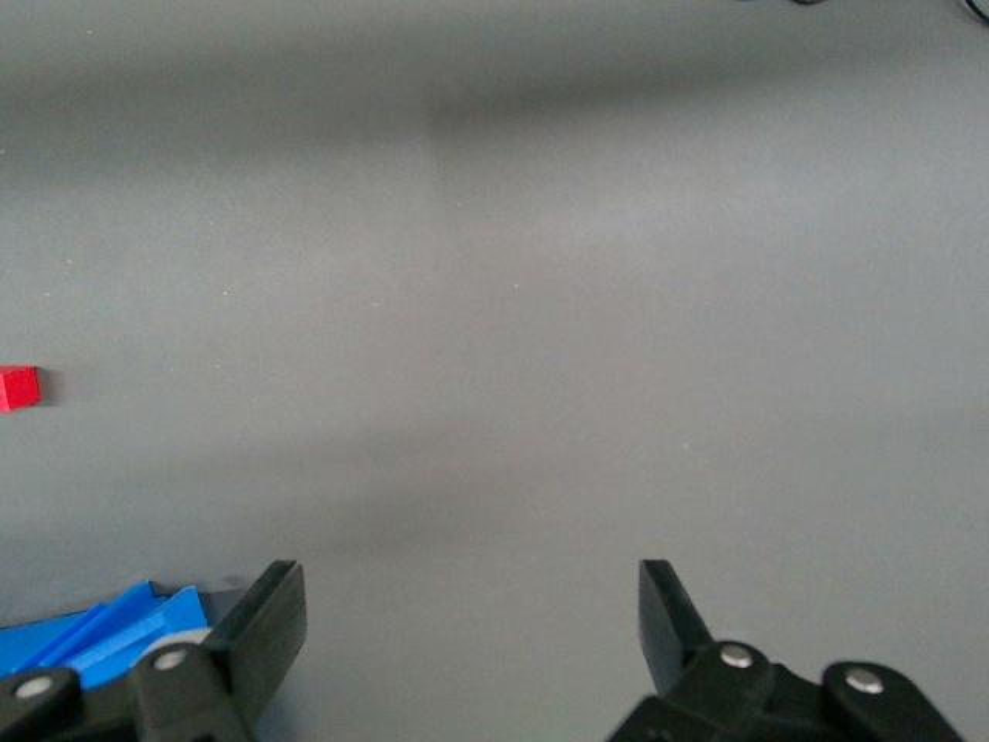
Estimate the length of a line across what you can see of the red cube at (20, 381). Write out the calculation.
Actual size ~ 4.1 cm
Opposite edges: (20, 365), (20, 408)
Size in the image = 408 - 365 = 43 px
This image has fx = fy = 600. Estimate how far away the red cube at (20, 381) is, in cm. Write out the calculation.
Distance from the camera = focal length * actual size / size in the image = 600 * 4.1 / 43 = 57.2 cm
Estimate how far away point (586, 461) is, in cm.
57.4
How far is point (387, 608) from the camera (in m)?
0.608
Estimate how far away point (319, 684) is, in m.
0.625
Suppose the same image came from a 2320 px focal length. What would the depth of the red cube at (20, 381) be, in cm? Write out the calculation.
Distance from the camera = focal length * actual size / size in the image = 2320 * 4.1 / 43 = 221.2 cm
